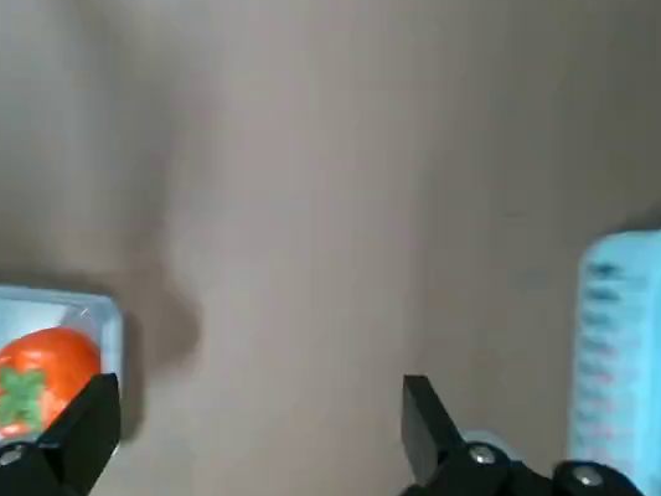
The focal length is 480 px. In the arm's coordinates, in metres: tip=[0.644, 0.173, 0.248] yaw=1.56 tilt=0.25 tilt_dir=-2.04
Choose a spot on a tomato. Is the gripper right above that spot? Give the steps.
Tomato: at (45, 367)
Spot straight below the gripper: (348, 278)
Offset right in the image ≈ -0.205 m
Offset up in the image ≈ -0.057 m
Image right, in the arm's axes = (cos(yaw), sin(yaw)) = (cos(1.56), sin(1.56)) = (0.011, 1.000)
Image up, in the arm's axes = (-sin(yaw), cos(yaw)) = (-1.000, 0.011)
Move = offset right × image right + offset up × image up = -0.205 × (0.011, 1.000) + (-0.057) × (-1.000, 0.011) = (0.055, -0.206) m
Target = tip + move = (0.644, 0.173) + (0.055, -0.206) = (0.699, -0.033) m
Distance to move = √(0.055² + (-0.206)²) = 0.213 m
Lined up (within 0.02 m)? 0.213 ≥ 0.02, so no
